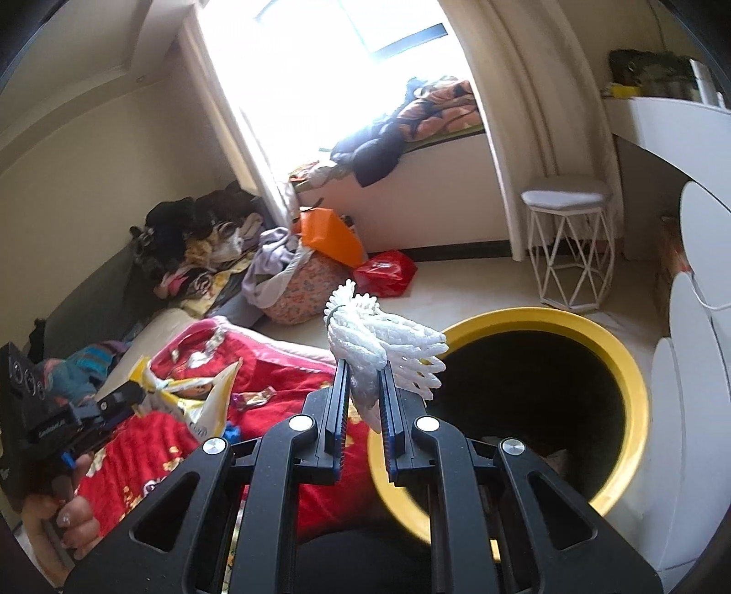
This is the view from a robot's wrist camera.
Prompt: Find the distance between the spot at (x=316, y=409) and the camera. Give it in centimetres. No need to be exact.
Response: 9cm

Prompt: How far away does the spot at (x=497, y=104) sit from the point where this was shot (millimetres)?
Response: 739mm

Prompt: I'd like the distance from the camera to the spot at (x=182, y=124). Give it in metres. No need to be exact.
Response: 2.00m

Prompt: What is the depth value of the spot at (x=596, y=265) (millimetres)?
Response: 892mm

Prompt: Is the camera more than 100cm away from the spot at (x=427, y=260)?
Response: yes

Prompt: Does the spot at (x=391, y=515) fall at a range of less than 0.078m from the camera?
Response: no

